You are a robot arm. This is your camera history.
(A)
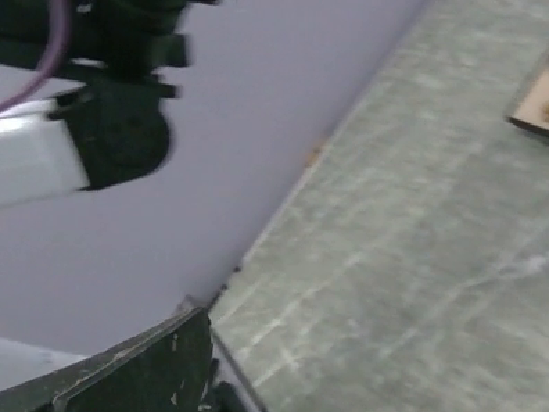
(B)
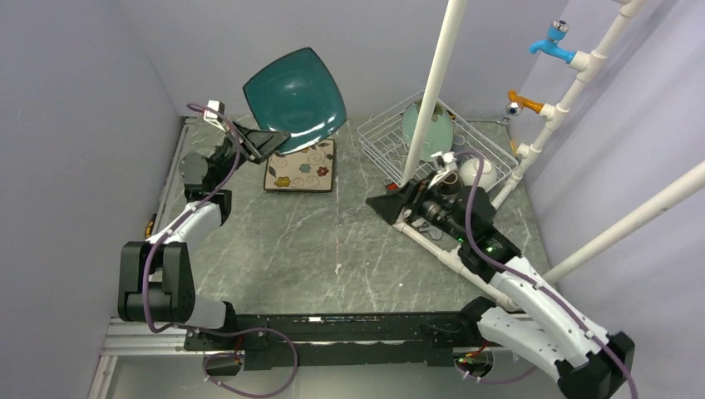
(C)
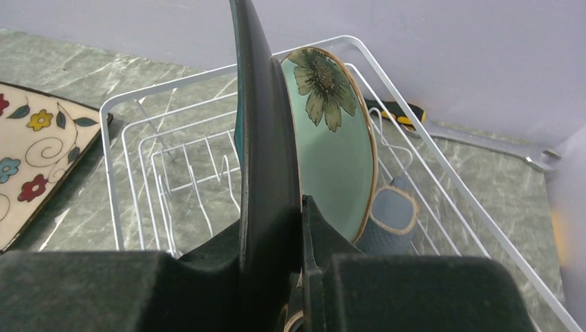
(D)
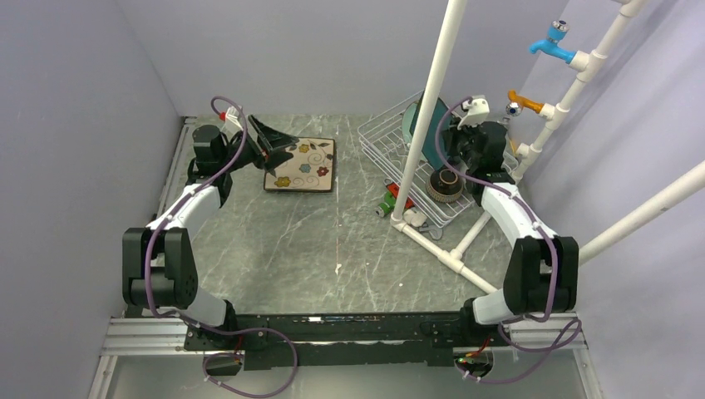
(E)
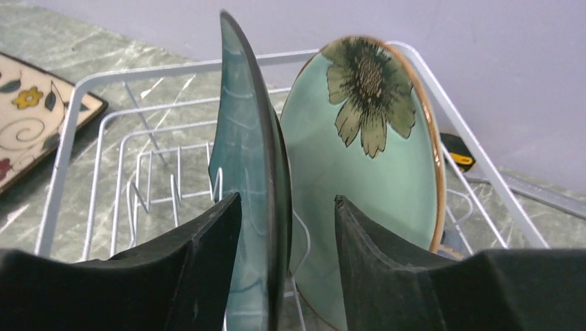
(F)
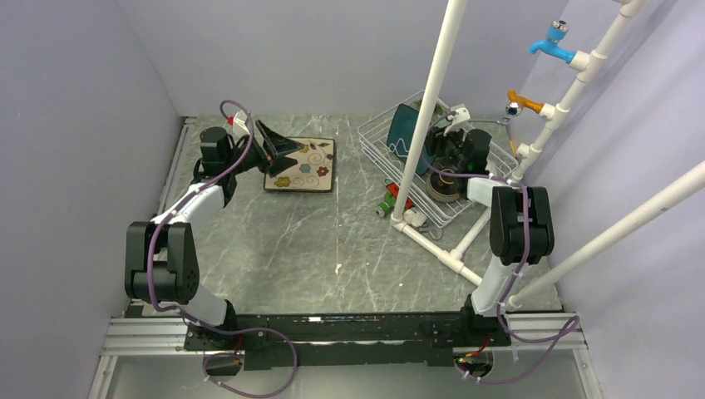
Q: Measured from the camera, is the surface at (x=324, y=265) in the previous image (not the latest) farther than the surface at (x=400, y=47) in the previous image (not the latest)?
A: No
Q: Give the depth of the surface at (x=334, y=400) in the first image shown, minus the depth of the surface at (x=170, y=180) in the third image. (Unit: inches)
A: 6.1in
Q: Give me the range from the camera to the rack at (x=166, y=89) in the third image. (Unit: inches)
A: About 13.0in
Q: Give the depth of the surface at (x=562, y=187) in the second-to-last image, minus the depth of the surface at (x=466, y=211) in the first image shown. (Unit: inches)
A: -7.9in
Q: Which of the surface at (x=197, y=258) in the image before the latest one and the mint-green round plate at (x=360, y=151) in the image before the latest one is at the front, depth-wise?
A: The surface at (x=197, y=258) in the image before the latest one
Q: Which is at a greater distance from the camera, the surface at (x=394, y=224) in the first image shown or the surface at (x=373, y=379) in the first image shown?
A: The surface at (x=394, y=224) in the first image shown
